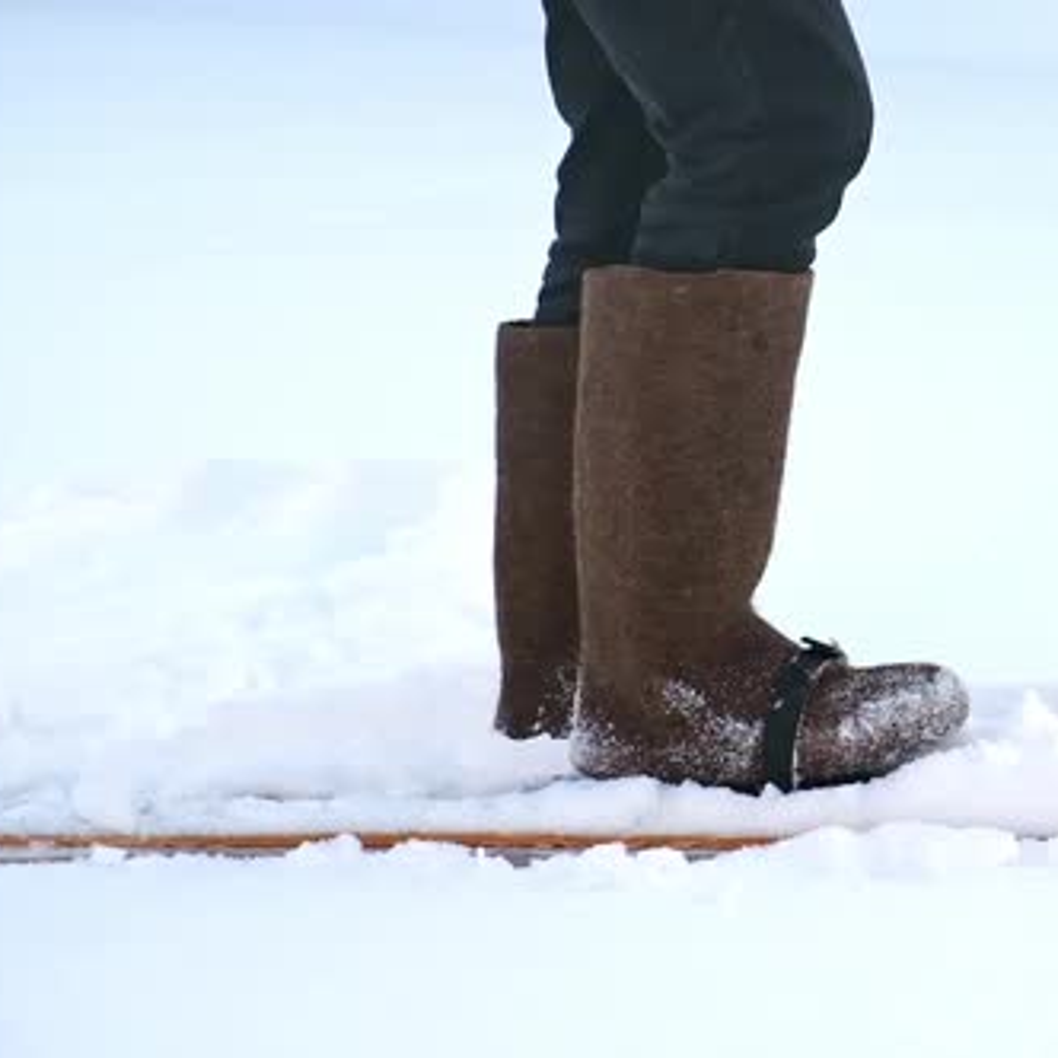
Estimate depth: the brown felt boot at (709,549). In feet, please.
approx. 6.4 feet
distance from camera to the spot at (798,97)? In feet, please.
approx. 6.1 feet
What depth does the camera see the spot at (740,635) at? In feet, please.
approx. 6.5 feet
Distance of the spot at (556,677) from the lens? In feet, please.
approx. 7.0 feet
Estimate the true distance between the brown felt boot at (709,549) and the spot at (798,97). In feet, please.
approx. 1.1 feet
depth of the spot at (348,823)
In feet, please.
approx. 6.4 feet
